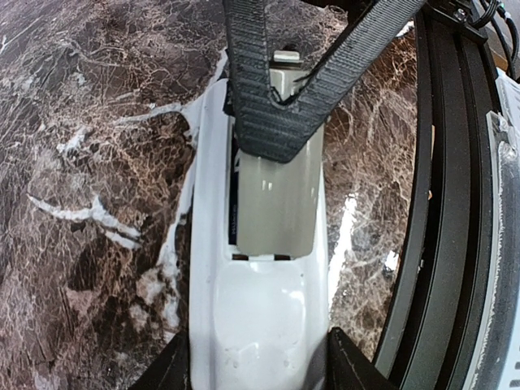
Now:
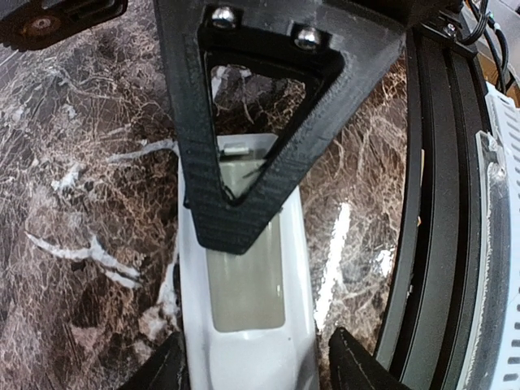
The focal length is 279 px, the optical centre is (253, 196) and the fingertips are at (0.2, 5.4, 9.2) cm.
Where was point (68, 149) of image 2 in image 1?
[76, 113]
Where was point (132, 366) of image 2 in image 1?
[126, 333]
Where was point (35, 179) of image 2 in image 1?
[41, 143]
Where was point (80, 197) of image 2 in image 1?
[84, 159]
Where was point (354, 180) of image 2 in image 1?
[364, 148]
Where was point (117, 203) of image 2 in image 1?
[122, 163]
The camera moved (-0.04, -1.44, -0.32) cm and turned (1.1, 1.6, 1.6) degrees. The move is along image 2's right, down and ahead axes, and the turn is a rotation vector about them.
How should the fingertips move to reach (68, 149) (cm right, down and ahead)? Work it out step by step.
Match in image 1: (76, 113)
Lens distortion: too large to triangulate
Depth by eye ≈ 13.0 cm
Right of the camera ≈ -10.2 cm
Down from the camera ≈ -2.6 cm
Offset = (right, down, depth) − fingertips = (-10.2, -2.6, 13.0) − (0.2, 5.4, 9.2) = (-10.4, -8.0, 3.8) cm
Between the fingers? no
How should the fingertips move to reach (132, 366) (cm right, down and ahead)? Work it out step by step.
Match in image 1: (126, 333)
Lens distortion: too large to triangulate
Depth by eye ≈ 9.6 cm
Right of the camera ≈ -5.2 cm
Down from the camera ≈ 7.3 cm
Offset = (right, down, depth) − fingertips = (-5.2, 7.3, 9.6) − (0.2, 5.4, 9.2) = (-5.4, 1.9, 0.4) cm
Between the fingers? no
